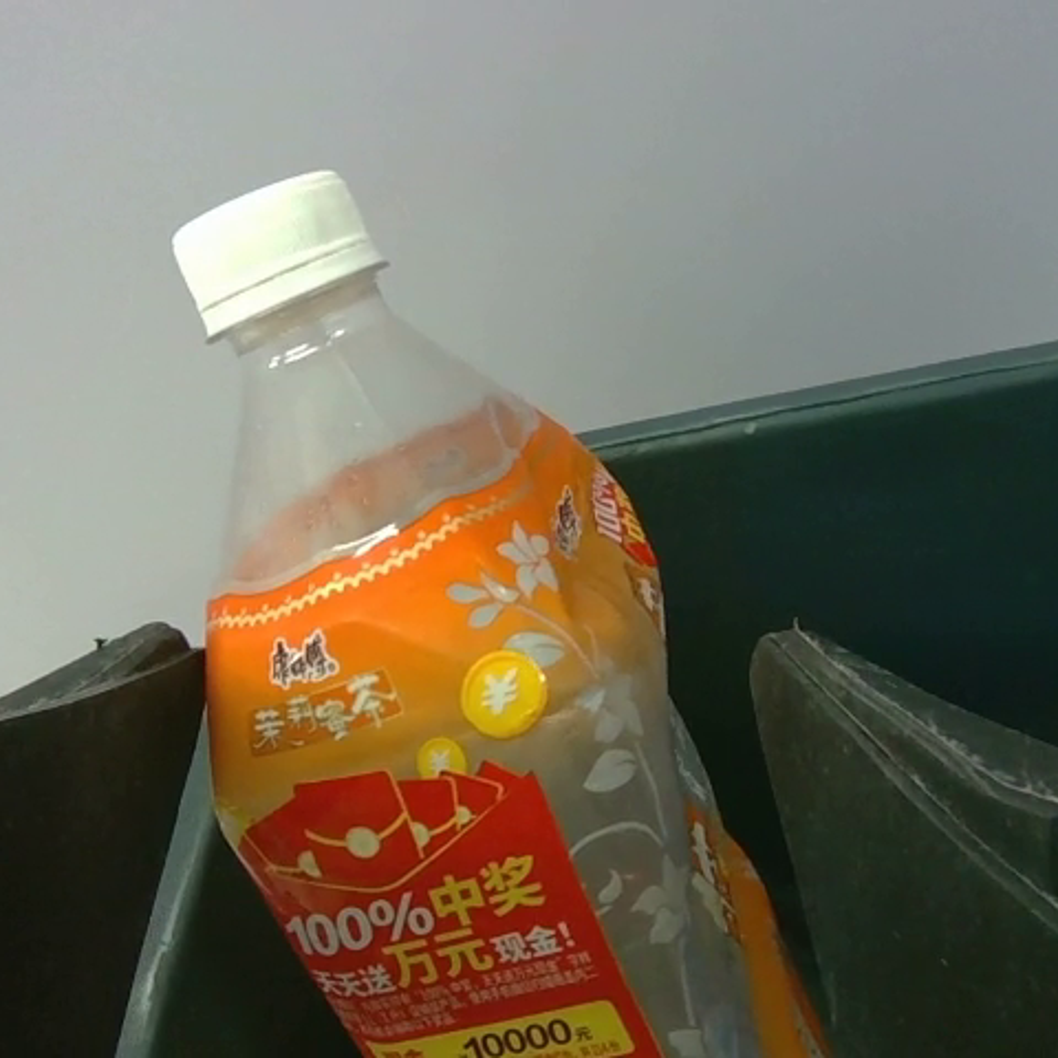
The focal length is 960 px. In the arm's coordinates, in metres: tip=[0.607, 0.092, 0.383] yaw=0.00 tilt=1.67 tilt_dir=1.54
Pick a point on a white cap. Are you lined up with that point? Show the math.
White cap: at (278, 243)
Going straight down, the gripper lands at: (476, 644)
Error right in the image ≈ -0.006 m
Error up in the image ≈ 0.017 m
Image right, in the arm's axes = (cos(yaw), sin(yaw)) = (cos(0.00), sin(0.00)) = (1.000, 0.000)
Image up, in the arm's axes = (-sin(yaw), cos(yaw)) = (0.000, 1.000)
Move = error right × image right + error up × image up = -0.006 × (1.000, 0.000) + 0.017 × (0.000, 1.000) = (-0.006, 0.017) m
Goal = tip + move = (0.607, 0.092) + (-0.006, 0.017) = (0.601, 0.109) m
Length of the move = √((-0.006)² + 0.017²) = 0.018 m
Lined up (within 0.02 m)? 0.018 < 0.02, so yes
